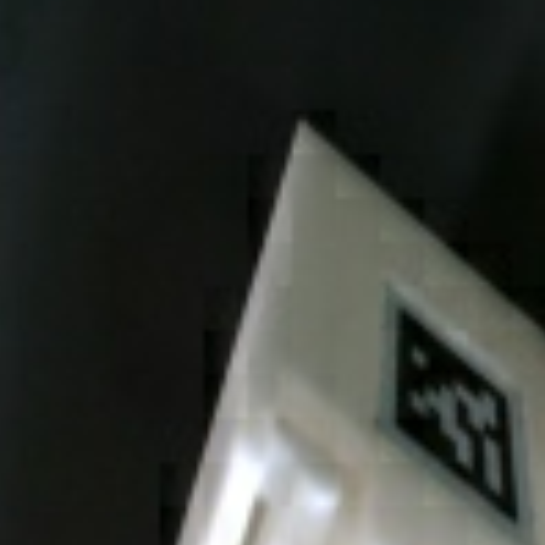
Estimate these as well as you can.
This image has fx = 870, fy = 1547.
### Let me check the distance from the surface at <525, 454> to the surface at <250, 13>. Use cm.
6.2 cm

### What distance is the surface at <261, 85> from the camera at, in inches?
6.0 in

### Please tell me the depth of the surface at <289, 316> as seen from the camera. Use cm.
12.0 cm

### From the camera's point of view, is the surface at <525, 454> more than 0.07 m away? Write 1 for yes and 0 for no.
1

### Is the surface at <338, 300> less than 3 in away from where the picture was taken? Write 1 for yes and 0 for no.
0

